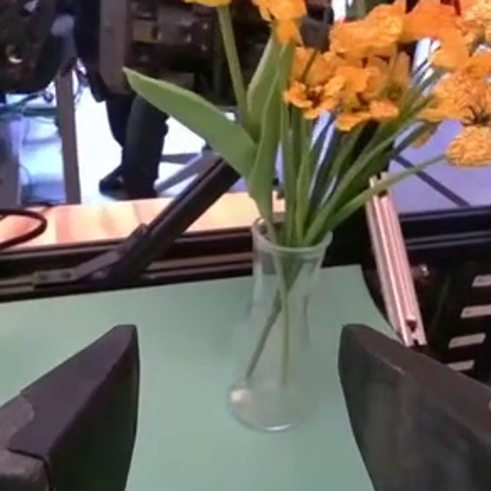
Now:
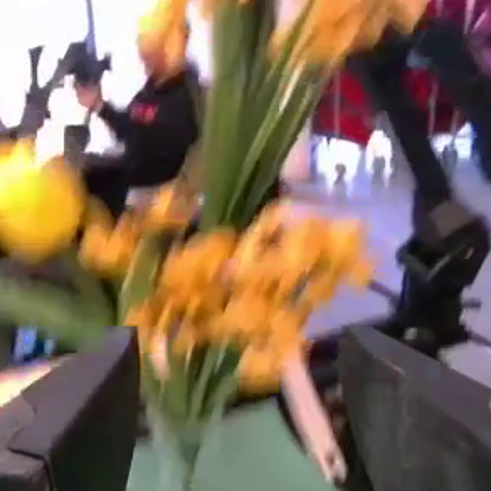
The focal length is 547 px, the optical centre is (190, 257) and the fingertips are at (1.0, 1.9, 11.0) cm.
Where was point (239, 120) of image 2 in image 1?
out of view
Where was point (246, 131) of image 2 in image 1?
out of view
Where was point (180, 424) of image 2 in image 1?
[291, 243]
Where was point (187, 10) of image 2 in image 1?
out of view
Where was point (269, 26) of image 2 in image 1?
out of view
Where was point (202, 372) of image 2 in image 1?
[325, 196]
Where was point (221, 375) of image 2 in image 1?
[344, 201]
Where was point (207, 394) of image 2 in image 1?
[327, 215]
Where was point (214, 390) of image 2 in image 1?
[334, 213]
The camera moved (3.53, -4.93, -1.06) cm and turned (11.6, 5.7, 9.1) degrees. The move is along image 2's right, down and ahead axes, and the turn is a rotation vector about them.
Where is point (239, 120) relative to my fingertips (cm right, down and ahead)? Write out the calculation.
Match in image 1: out of view, so can't triangulate
Estimated depth: about 22.8 cm
Right of the camera = (x - centre x) * depth / focal length = (239 - 190) * 22.8 / 547 = 2.0 cm
Down from the camera = (y - centre y) * depth / focal length = (120 - 257) * 22.8 / 547 = -5.7 cm
From the fingertips = (right, down, depth) - fingertips = (2.0, -5.7, 22.8) - (1.0, 1.9, 11.0) = (1.0, -7.6, 11.8) cm
Between the fingers? no
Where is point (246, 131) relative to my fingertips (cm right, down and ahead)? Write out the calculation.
Match in image 1: out of view, so can't triangulate
Estimated depth: about 22.9 cm
Right of the camera = (x - centre x) * depth / focal length = (246 - 190) * 22.9 / 547 = 2.3 cm
Down from the camera = (y - centre y) * depth / focal length = (131 - 257) * 22.9 / 547 = -5.3 cm
From the fingertips = (right, down, depth) - fingertips = (2.3, -5.3, 22.9) - (1.0, 1.9, 11.0) = (1.3, -7.2, 11.9) cm
Between the fingers? no
